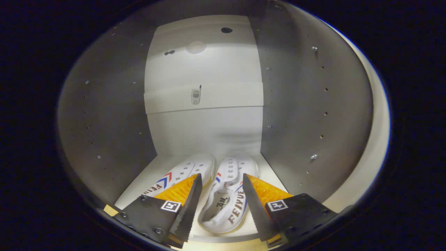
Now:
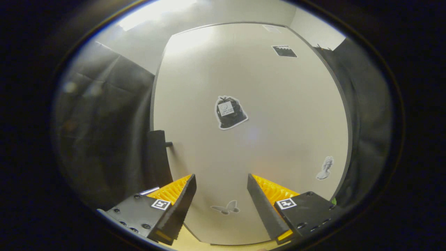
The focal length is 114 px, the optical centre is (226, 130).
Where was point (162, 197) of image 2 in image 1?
on the gripper
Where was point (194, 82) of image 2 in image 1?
out of view
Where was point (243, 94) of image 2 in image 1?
out of view
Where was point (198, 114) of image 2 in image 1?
out of view
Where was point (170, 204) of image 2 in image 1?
on the gripper
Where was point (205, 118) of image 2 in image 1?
out of view
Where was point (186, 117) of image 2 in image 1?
out of view
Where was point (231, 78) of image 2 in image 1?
out of view
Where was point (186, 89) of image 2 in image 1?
out of view
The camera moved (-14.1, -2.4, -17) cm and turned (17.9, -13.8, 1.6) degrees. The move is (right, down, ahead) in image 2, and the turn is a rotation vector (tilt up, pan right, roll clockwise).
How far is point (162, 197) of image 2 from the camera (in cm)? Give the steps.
Same point in image 1: it moves with the camera, so can't triangulate
Estimated depth: about 7.5 cm
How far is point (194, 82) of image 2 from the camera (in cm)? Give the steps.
Same point in image 1: out of view, so can't triangulate
Estimated depth: about 18.6 cm
